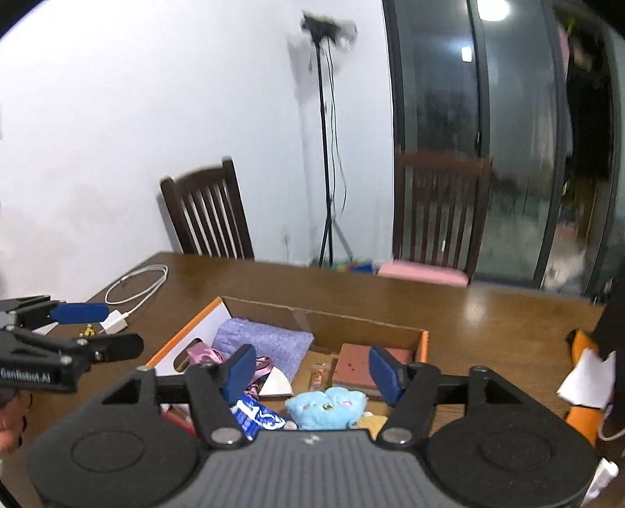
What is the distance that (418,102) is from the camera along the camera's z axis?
1.502 metres

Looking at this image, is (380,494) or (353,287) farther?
(353,287)

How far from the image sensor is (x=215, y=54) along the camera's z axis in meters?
0.884

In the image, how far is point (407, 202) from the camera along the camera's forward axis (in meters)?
1.235

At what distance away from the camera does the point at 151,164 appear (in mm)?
773

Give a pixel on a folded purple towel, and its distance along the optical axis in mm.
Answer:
(266,340), 416 mm

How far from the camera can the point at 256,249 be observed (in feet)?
4.837

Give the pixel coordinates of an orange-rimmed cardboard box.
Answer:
(424,344)

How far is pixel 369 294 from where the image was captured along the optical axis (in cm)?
56.9

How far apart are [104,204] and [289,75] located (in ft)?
4.627

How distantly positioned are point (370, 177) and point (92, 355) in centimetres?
183.1

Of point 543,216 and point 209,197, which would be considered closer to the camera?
point 209,197

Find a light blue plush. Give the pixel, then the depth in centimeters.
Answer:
(326, 406), 29.9 centimeters

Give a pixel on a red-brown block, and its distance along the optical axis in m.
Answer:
[354,369], 0.363 m

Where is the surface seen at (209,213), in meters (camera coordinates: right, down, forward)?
(-0.395, -0.251, 1.016)

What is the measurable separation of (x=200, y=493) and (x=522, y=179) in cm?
214.6

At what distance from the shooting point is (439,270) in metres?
1.134

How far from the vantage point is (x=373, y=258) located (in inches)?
80.47

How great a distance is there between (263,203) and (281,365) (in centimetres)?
122.4

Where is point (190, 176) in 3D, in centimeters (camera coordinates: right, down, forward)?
(-42.8, -35.6, 88.7)

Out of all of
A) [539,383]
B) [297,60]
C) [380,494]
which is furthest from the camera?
[297,60]

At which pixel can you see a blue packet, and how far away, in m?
(258, 416), 0.295 m

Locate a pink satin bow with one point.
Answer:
[203, 354]
